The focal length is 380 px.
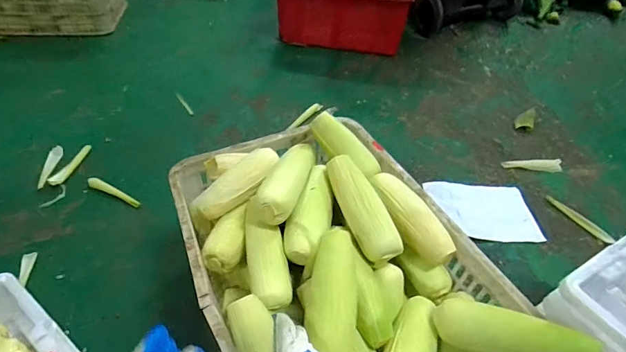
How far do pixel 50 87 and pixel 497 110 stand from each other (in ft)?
5.993

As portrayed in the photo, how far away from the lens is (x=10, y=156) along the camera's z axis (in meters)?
1.209

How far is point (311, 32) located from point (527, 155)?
1056mm

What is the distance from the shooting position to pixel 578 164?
4.831ft

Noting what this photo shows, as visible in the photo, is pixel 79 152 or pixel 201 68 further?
pixel 201 68

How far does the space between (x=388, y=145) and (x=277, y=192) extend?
960mm

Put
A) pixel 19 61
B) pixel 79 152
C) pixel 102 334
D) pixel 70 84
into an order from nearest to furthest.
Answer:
pixel 102 334 < pixel 79 152 < pixel 70 84 < pixel 19 61

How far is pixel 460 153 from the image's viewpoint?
143.3 centimetres

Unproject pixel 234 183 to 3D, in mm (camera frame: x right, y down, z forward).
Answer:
(-142, 13, 679)

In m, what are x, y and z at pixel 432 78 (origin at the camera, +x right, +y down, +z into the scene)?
(0.533, -0.437, 1.788)

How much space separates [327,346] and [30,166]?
3.872 feet

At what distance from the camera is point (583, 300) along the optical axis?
1.703 feet

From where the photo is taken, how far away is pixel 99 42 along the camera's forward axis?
1848 mm

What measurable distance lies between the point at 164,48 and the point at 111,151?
76.3 centimetres

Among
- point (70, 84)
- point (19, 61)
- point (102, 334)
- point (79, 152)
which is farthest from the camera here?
point (19, 61)

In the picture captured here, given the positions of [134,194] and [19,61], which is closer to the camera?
[134,194]

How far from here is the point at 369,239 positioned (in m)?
0.621

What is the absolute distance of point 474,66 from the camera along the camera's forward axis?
1893mm

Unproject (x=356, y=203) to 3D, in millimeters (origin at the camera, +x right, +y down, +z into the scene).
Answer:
(70, 45, 633)

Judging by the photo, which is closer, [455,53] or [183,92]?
[183,92]

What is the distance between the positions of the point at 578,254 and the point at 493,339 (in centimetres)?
75.4

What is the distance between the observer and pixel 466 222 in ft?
3.907

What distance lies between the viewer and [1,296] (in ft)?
1.800
